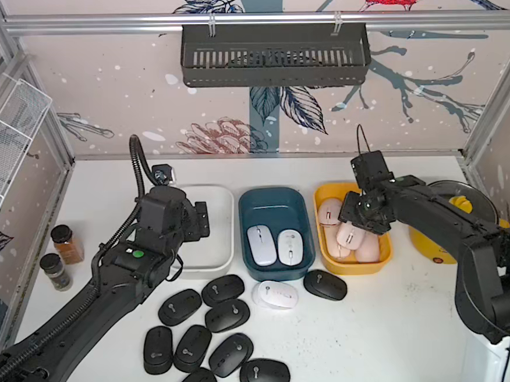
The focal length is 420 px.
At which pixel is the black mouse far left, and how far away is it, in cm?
(159, 341), 87.0 cm
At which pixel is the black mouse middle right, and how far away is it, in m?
(237, 347), 0.851 m
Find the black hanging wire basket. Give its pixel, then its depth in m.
(323, 60), 1.072 m
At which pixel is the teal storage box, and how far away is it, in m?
(276, 222), 1.061 m
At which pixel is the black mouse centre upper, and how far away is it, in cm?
(225, 315), 89.8 cm
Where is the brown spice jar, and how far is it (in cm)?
(67, 249), 96.4 cm
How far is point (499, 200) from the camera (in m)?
1.134
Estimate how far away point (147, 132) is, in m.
1.226
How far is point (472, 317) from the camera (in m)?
0.556
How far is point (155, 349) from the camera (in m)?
0.853
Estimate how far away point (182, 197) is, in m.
0.652
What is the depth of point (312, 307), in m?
0.939
